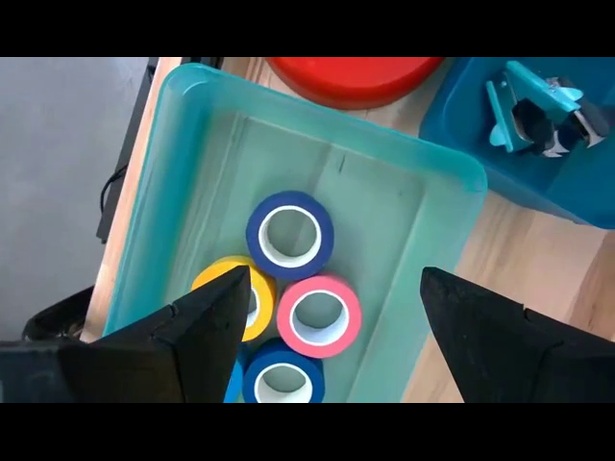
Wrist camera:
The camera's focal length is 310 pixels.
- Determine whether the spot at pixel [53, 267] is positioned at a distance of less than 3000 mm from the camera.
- Yes
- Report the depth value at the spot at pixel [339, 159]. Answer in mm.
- 232 mm
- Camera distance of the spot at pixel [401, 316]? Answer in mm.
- 248 mm
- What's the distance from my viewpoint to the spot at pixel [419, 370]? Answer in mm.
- 254 mm
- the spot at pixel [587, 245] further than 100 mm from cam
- Yes
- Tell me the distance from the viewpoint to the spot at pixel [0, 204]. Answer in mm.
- 1086 mm
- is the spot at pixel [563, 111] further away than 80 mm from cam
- Yes
